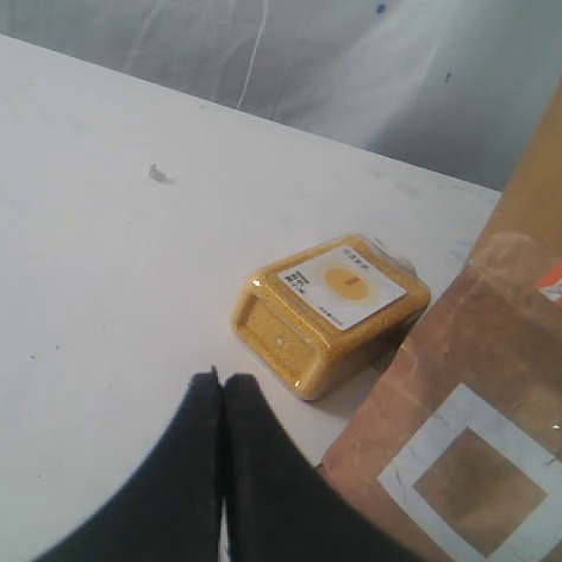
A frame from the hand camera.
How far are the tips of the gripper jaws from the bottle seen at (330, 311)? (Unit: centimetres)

26.4 cm

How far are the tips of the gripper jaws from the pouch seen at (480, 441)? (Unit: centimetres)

18.2 cm

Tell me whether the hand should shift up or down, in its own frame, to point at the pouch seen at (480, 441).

down

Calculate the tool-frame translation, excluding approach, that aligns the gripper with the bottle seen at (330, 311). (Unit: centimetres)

7.1 cm right; 9.0 cm down

